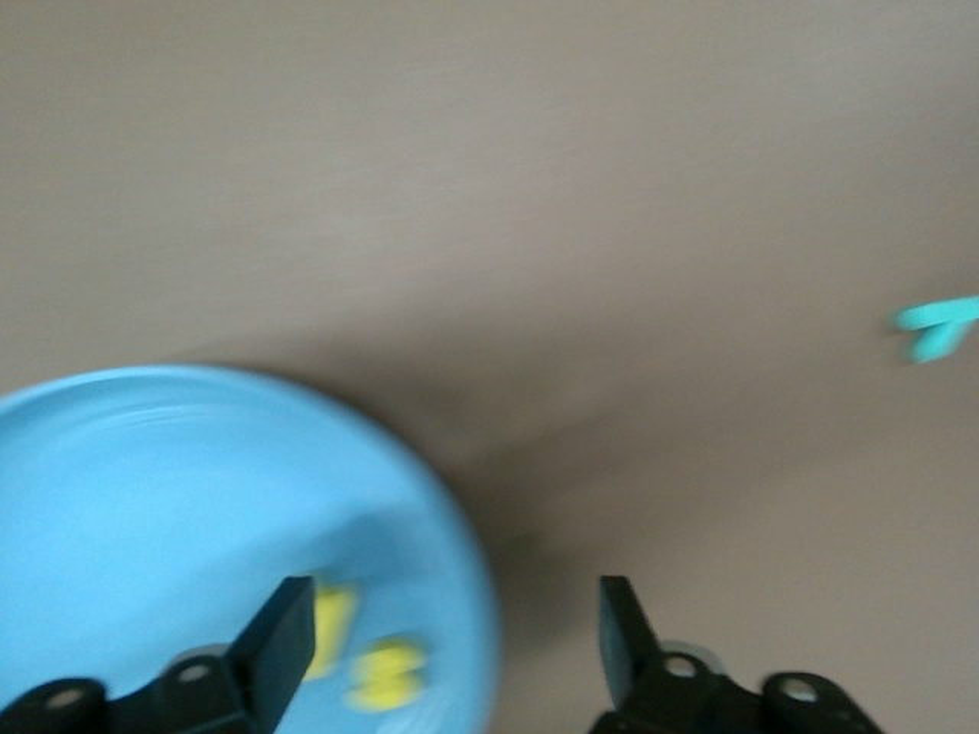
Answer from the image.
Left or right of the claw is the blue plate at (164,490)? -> left
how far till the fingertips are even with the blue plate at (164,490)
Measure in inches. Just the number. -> 1.4
